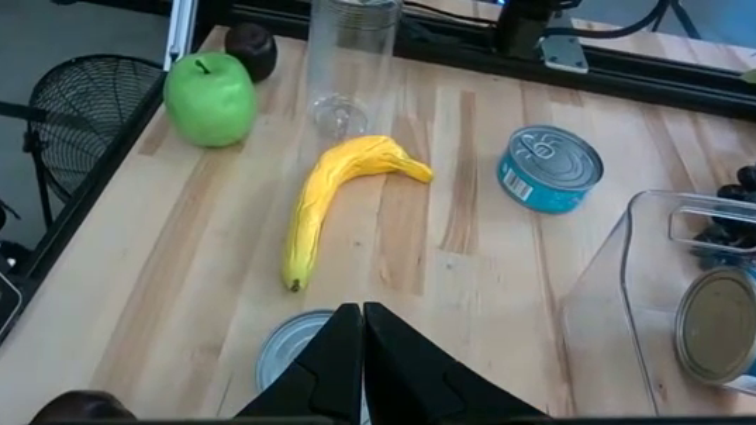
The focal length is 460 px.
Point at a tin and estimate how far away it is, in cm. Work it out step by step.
Position in the image: (549, 166)
Endpoints: (508, 149), (588, 189)
Apparent size = √((588 - 508)² + (189 - 149)²) = 89 px
True size ≈ 7.6 cm
Depth = focal length × true size / apparent size = 460 × 7.6 / 89 = 39.3 cm
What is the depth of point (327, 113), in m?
0.441
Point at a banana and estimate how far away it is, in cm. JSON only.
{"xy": [368, 155], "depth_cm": 39.8}
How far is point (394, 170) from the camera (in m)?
0.418
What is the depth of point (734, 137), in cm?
50.8
